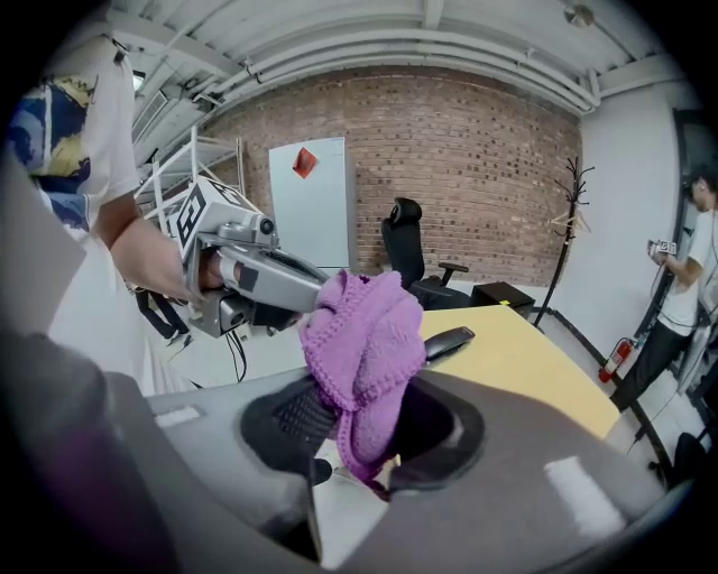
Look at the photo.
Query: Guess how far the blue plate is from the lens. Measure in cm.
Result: No blue plate in this image
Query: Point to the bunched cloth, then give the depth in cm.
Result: column 365, row 348, 8.3 centimetres
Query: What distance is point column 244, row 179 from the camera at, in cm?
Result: 143.5 centimetres
